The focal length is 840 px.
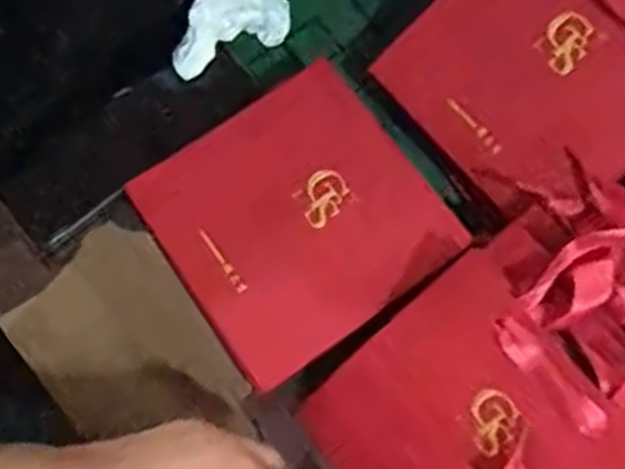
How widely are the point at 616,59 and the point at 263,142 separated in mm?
196

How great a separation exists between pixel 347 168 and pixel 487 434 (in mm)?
160

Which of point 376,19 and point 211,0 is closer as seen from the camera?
point 211,0

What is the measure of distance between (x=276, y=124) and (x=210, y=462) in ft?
0.630

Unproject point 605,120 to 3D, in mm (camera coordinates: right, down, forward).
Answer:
(158, -62, 457)

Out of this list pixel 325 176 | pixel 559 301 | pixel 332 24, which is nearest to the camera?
pixel 559 301

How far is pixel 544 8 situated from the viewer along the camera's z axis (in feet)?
1.527

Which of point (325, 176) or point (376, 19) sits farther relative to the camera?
point (376, 19)

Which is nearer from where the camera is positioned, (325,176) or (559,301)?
(559,301)

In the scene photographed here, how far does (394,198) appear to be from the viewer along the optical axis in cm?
46.6

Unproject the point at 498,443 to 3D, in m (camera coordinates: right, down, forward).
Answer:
(0.092, 0.103, 0.418)

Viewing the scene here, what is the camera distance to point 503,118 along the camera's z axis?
0.477 metres

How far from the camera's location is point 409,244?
0.463 metres

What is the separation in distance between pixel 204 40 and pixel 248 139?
0.078 meters

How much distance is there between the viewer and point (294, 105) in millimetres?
475

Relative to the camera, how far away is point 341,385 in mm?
471

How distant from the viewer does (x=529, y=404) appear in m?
0.434

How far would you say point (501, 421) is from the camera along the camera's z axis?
16.43 inches

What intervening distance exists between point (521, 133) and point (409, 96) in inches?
2.66

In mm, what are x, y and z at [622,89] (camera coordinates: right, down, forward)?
(165, -77, 450)

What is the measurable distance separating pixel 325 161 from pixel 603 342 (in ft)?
0.573

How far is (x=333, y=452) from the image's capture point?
46.8 cm

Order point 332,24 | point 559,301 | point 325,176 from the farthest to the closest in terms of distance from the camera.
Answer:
1. point 332,24
2. point 325,176
3. point 559,301
